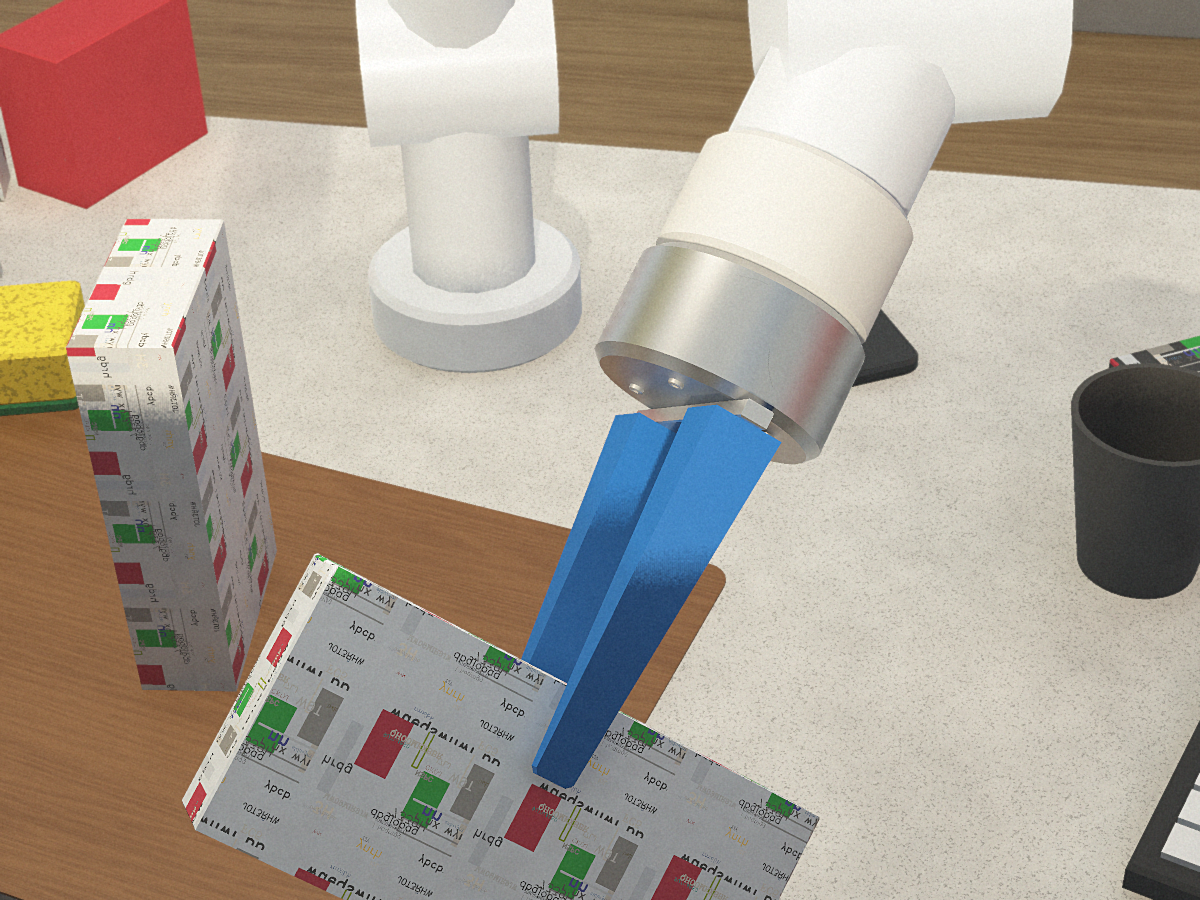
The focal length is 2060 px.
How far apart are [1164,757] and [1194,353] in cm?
22.6

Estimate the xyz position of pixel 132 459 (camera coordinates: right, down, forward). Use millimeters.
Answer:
(-175, 4, 773)

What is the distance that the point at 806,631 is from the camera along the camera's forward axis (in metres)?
0.864

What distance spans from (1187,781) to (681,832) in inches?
9.72

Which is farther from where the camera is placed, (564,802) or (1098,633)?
(1098,633)

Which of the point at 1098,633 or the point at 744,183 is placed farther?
the point at 1098,633

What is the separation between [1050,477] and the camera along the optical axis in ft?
3.094

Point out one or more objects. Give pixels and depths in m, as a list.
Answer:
- box (445,781): 0.597 m

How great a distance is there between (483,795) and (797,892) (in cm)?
19.4

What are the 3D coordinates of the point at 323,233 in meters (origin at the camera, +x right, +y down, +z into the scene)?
(-0.152, -0.119, 1.136)

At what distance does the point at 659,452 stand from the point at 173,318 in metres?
0.205

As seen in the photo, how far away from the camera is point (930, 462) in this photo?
95.5 cm

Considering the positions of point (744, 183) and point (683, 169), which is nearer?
point (744, 183)

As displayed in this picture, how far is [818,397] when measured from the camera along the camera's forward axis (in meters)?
0.621

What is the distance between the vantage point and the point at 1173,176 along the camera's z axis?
3.032 metres

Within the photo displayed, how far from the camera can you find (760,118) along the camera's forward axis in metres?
0.641

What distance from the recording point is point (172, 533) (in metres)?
0.793

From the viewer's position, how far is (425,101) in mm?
943
